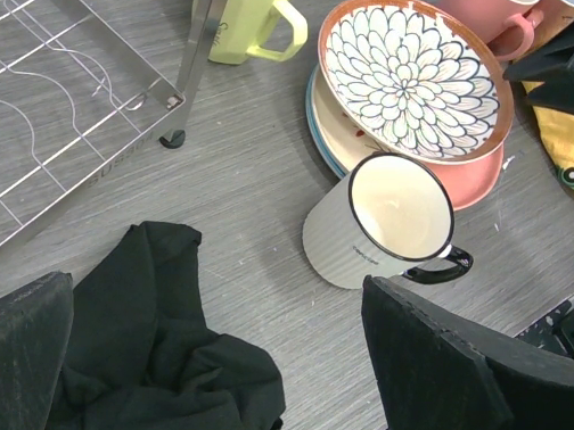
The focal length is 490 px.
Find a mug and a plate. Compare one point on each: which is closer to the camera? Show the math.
Mug: at (403, 239), depth ~ 39.2 cm
Plate: at (410, 68), depth ~ 51.0 cm
Comparison: 39.2 < 51.0
Closer: mug
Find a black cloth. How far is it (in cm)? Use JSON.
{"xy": [169, 402], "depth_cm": 27.3}
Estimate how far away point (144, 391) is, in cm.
28.2
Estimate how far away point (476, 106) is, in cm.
49.5
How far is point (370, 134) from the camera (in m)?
0.424
